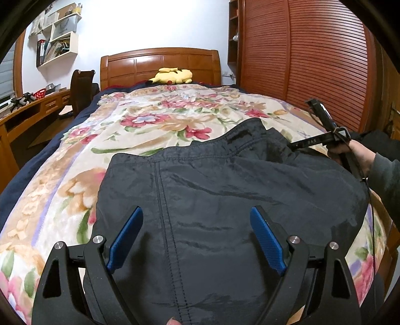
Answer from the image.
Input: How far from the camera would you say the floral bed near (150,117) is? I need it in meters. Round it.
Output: 0.59 meters
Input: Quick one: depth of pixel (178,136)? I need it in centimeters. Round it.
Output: 45 centimeters
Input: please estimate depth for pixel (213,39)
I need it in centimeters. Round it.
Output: 143 centimeters
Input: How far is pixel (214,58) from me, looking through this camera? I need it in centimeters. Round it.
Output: 155 centimeters
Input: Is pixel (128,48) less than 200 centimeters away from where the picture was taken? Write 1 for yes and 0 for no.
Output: 1
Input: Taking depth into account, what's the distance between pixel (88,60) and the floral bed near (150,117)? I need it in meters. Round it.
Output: 1.56 meters
